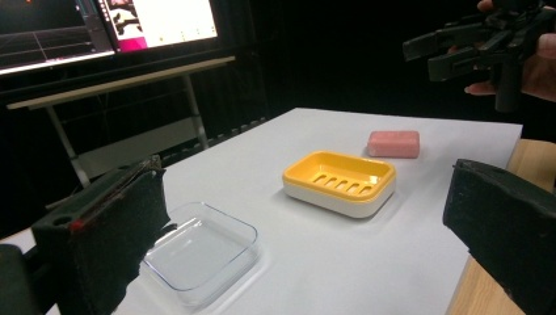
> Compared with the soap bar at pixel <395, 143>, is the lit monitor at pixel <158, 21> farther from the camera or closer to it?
farther
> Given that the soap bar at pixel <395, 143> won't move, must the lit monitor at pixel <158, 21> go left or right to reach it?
right
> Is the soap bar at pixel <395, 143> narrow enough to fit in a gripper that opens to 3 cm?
no
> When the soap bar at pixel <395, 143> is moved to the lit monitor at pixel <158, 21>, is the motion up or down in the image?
up
